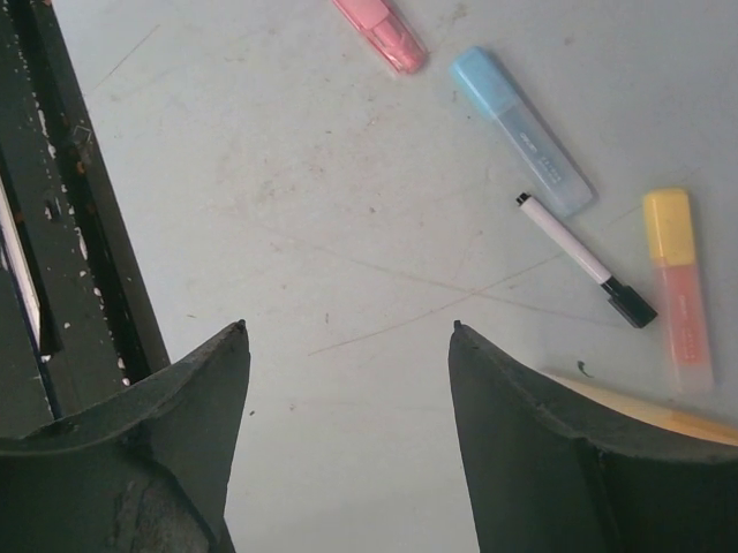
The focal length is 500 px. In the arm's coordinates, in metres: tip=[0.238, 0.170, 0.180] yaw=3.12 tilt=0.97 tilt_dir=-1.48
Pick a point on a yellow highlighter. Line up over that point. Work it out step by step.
Yellow highlighter: pixel (680, 288)
Where the gripper would land: (392, 321)
Gap right in the picture ≈ 0.165 m
Gap up in the picture ≈ 0.020 m
Picture right, in the arm's axes = (cos(yaw), sin(yaw)) = (cos(3.12), sin(3.12)) = (-1.000, 0.022)
Picture up, in the arm's axes = (-sin(yaw), cos(yaw)) = (-0.022, -1.000)
Move = gap right × picture right + gap up × picture up = 0.165 × (-1.000, 0.022) + 0.020 × (-0.022, -1.000) = (-0.165, -0.016) m
Goal = tip + move = (0.238, 0.170) + (-0.165, -0.016) = (0.073, 0.154) m
Distance to move = √((-0.165)² + (-0.016)²) = 0.166 m
Lined up before the move (within 0.02 m)? 0.166 ≥ 0.02, so no
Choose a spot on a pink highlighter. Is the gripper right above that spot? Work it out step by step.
Pink highlighter: pixel (386, 29)
Where the gripper would land: (392, 321)
Gap right in the picture ≈ -0.002 m
Gap up in the picture ≈ 0.185 m
Picture right, in the arm's axes = (cos(yaw), sin(yaw)) = (cos(3.12), sin(3.12)) = (-1.000, 0.022)
Picture up, in the arm's axes = (-sin(yaw), cos(yaw)) = (-0.022, -1.000)
Move = gap right × picture right + gap up × picture up = -0.002 × (-1.000, 0.022) + 0.185 × (-0.022, -1.000) = (-0.002, -0.185) m
Goal = tip + move = (0.238, 0.170) + (-0.002, -0.185) = (0.236, -0.015) m
Distance to move = √((-0.002)² + (-0.185)²) = 0.185 m
Lined up (within 0.02 m)? 0.185 ≥ 0.02, so no
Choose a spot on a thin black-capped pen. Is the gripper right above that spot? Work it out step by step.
Thin black-capped pen: pixel (586, 259)
Where the gripper would land: (392, 321)
Gap right in the picture ≈ 0.115 m
Gap up in the picture ≈ 0.037 m
Picture right, in the arm's axes = (cos(yaw), sin(yaw)) = (cos(3.12), sin(3.12)) = (-1.000, 0.022)
Picture up, in the arm's axes = (-sin(yaw), cos(yaw)) = (-0.022, -1.000)
Move = gap right × picture right + gap up × picture up = 0.115 × (-1.000, 0.022) + 0.037 × (-0.022, -1.000) = (-0.116, -0.034) m
Goal = tip + move = (0.238, 0.170) + (-0.116, -0.034) = (0.122, 0.136) m
Distance to move = √((-0.116)² + (-0.034)²) = 0.121 m
Lined up (within 0.02 m)? 0.121 ≥ 0.02, so no
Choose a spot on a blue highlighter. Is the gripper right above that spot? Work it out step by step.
Blue highlighter: pixel (524, 134)
Where the gripper would land: (392, 321)
Gap right in the picture ≈ 0.080 m
Gap up in the picture ≈ 0.113 m
Picture right, in the arm's axes = (cos(yaw), sin(yaw)) = (cos(3.12), sin(3.12)) = (-1.000, 0.022)
Picture up, in the arm's axes = (-sin(yaw), cos(yaw)) = (-0.022, -1.000)
Move = gap right × picture right + gap up × picture up = 0.080 × (-1.000, 0.022) + 0.113 × (-0.022, -1.000) = (-0.082, -0.111) m
Goal = tip + move = (0.238, 0.170) + (-0.082, -0.111) = (0.156, 0.059) m
Distance to move = √((-0.082)² + (-0.111)²) = 0.138 m
Lined up (within 0.02 m)? 0.138 ≥ 0.02, so no
